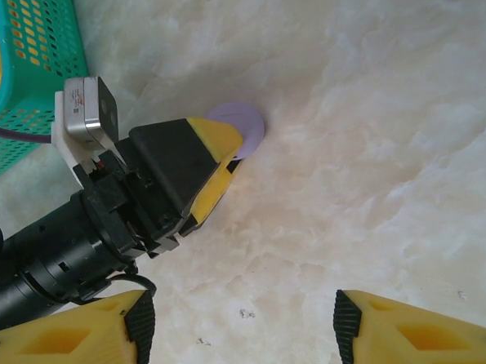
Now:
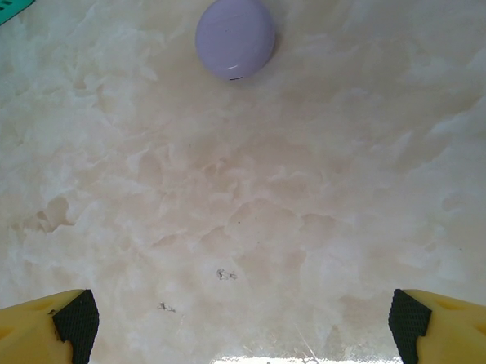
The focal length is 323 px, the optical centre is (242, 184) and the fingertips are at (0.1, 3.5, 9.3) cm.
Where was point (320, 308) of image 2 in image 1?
[320, 339]
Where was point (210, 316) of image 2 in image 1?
[237, 348]
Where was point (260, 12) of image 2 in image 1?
[254, 111]
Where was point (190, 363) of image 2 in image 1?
out of view
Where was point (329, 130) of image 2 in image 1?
[313, 198]
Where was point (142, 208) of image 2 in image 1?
[179, 262]
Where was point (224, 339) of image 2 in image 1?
out of view
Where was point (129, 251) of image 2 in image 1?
[172, 297]
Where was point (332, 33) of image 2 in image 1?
[308, 123]
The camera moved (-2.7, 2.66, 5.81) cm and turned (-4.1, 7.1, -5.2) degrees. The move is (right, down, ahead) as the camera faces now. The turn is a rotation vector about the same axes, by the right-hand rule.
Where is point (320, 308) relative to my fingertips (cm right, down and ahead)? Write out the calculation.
In image 1: (320, 339)
Lens distortion: small
Corrected for the turn = (320, 339) rotated by (4.1, -7.1, 5.2) degrees = (264, 313)
Disparity in x = 264 - 320 = -56 px
Pixels from centre = 264 - 242 = 22 px
Depth = (focal length · move right - pixels from centre · move ahead) / disparity = (323 · (-2.7) - 22 · 5.81) / (-56) = (-872.1 - 127.82) / (-56) = -999.92 / (-56) = 17.9 cm
Right of the camera = (x - centre x) · depth / focal length = (320 - 242) · 17.9 / 323 = 4.3 cm
Down from the camera = (y - centre y) · depth / focal length = (308 - 184) · 17.9 / 323 = 6.9 cm
From the fingertips = (right, down, depth) - fingertips = (4.3, 6.9, 17.9) - (0.1, 3.5, 9.3) = (4.2, 3.4, 8.6) cm
Between the fingers? no
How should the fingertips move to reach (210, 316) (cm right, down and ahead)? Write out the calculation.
In image 1: (237, 348)
Lens distortion: small
Corrected for the turn = (237, 348) rotated by (4.1, -7.1, 5.2) degrees = (184, 319)
Disparity in x = 184 - 210 = -26 px
Pixels from centre = 184 - 242 = -58 px
Depth = (focal length · move right - pixels from centre · move ahead) / disparity = (323 · (-2.7) - (-58) · 5.81) / (-26) = (-872.1 - (-336.98)) / (-26) = -535.12 / (-26) = 20.6 cm
Right of the camera = (x - centre x) · depth / focal length = (210 - 242) · 20.6 / 323 = -2.0 cm
Down from the camera = (y - centre y) · depth / focal length = (316 - 184) · 20.6 / 323 = 8.4 cm
From the fingertips = (right, down, depth) - fingertips = (-2.0, 8.4, 20.6) - (0.1, 3.5, 9.3) = (-2.1, 4.9, 11.3) cm
Between the fingers? no
